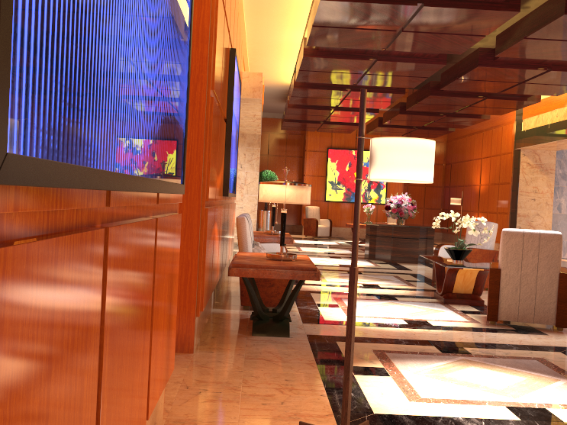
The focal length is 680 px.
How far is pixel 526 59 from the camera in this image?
10.0 m

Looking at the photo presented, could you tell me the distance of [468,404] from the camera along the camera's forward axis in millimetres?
3919

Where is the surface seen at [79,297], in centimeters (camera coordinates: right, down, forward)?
(-43, 18, 142)

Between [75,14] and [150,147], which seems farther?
[150,147]

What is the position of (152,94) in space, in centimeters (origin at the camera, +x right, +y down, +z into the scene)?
(-37, -33, 190)

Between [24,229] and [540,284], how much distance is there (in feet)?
20.2

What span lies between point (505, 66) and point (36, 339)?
10155 millimetres

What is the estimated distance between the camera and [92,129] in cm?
125

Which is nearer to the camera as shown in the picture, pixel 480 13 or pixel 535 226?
pixel 480 13

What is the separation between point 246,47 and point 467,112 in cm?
540

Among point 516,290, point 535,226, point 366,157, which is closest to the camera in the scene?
point 516,290

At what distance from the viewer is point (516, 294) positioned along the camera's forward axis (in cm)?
659

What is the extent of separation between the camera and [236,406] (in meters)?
3.65

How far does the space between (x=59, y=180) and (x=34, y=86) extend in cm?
17

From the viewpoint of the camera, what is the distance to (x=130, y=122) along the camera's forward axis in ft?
5.29

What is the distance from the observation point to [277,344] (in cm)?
526

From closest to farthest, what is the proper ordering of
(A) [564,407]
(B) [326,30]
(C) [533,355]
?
1. (A) [564,407]
2. (C) [533,355]
3. (B) [326,30]

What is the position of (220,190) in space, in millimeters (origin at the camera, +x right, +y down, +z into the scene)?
(-582, -203, 6196)

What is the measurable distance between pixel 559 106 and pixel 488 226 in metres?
6.93

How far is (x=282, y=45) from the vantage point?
13418 millimetres

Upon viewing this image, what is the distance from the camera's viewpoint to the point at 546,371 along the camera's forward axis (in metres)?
4.87

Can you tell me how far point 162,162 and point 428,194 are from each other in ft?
74.6

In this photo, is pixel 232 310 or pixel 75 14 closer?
pixel 75 14
